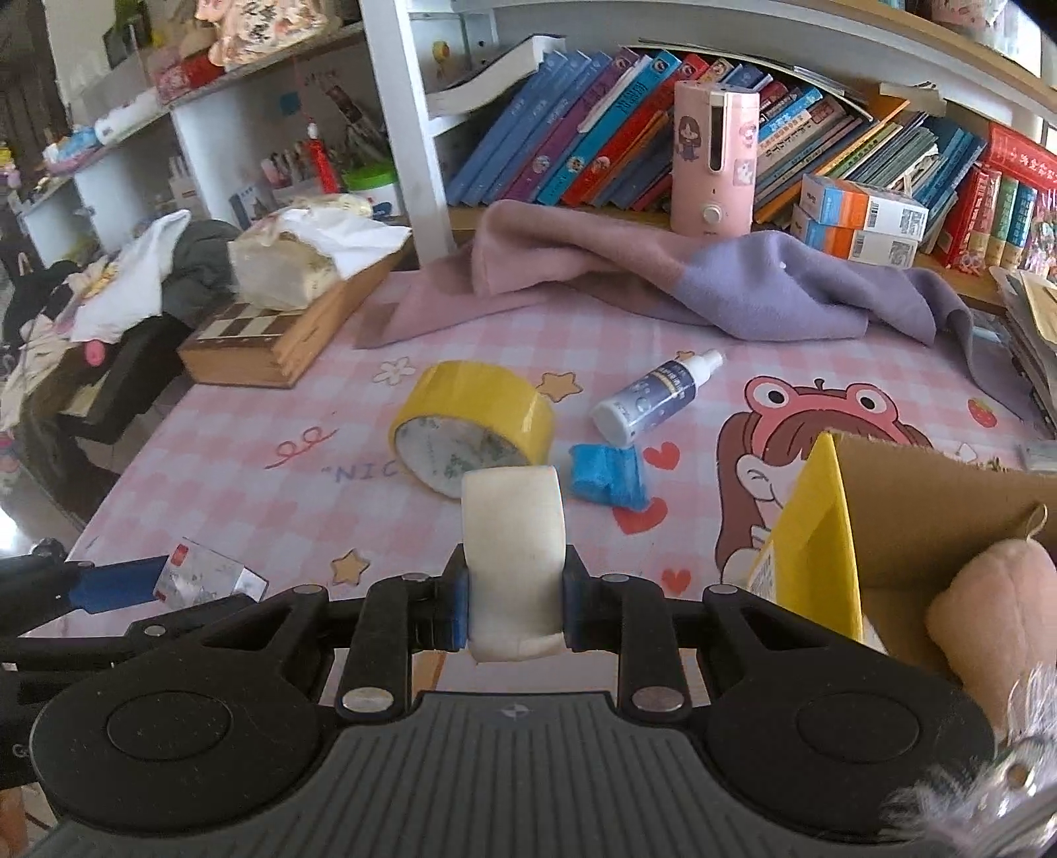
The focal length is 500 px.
In the photo, the white eraser-like block at pixel (512, 507) appears, relative to the wooden chessboard case at pixel (248, 346), more to the right.
The way the wooden chessboard case at pixel (248, 346) must go, vertically in the frame, to land at the white eraser-like block at pixel (512, 507) is down.
In distance from the camera, the white eraser-like block at pixel (512, 507) compared with the wooden chessboard case at pixel (248, 346) is closer.
